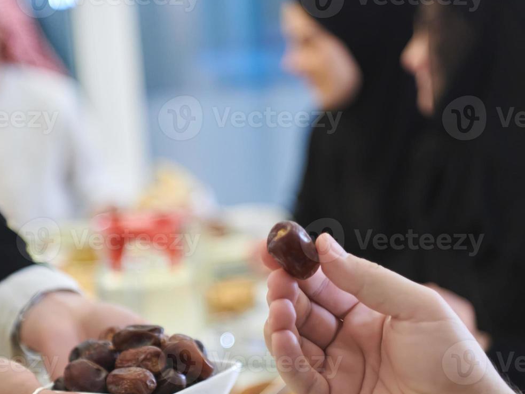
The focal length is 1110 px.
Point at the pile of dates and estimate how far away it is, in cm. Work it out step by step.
Pixel: (135, 363)
Edges: (65, 368), (206, 359)
Size in the image = sqrt((206 - 65)**2 + (368 - 359)**2) = 141 px
True size ~ 10.0 cm
Distance = focal length * true size / size in the image = 1110 * 10.0 / 141 = 78.7 cm
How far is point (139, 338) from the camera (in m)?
0.80
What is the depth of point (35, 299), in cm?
93.8
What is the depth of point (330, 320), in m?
0.79
